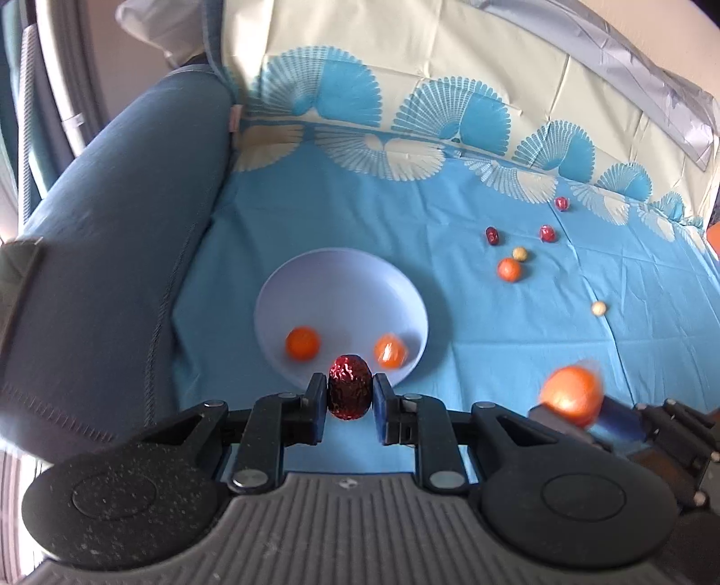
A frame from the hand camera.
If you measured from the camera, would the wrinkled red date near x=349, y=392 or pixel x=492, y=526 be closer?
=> Pixel x=492, y=526 is closer to the camera.
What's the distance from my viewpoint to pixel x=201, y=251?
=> Approximately 42.1 cm.
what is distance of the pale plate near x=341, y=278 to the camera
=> Roughly 42.1 cm from the viewpoint.
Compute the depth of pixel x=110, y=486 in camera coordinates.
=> It's 4.7 cm away.
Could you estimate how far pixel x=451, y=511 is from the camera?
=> I'd say 5.0 cm.
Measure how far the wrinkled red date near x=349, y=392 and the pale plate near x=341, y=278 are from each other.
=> Estimated: 29.5 cm.
